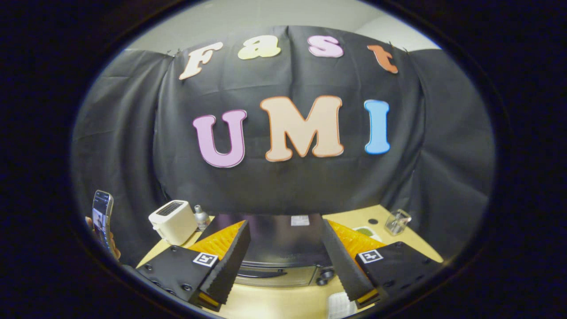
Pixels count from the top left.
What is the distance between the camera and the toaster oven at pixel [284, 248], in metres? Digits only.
0.270
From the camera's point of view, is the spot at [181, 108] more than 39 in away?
no
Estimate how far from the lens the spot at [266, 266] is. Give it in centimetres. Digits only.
21.3
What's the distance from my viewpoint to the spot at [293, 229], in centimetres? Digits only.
34.0
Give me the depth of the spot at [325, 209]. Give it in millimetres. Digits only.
726
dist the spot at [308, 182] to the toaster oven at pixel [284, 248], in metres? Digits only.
0.450
